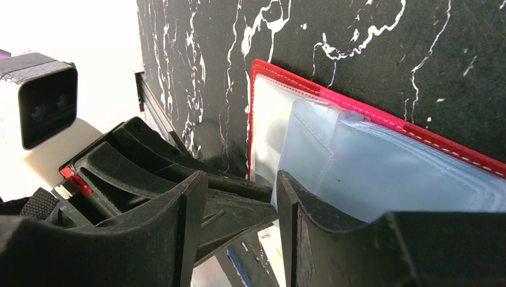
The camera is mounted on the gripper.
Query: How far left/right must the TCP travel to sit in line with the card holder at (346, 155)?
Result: Right 5.0 cm.
